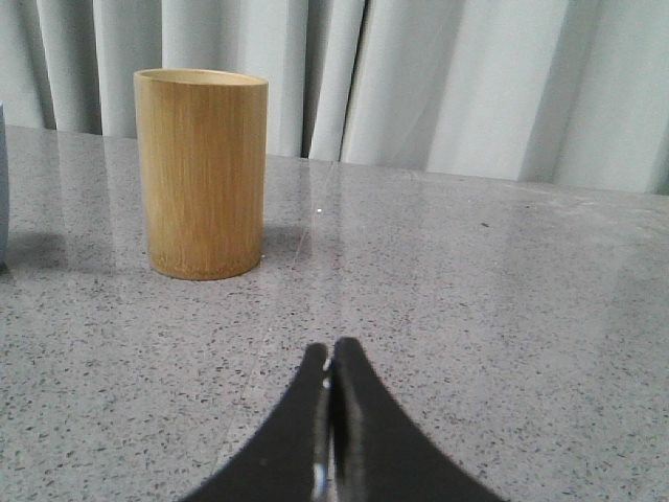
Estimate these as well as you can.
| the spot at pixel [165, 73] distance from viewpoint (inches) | 14 |
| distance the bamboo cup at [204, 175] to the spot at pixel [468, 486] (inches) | 11 |
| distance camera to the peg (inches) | not visible |
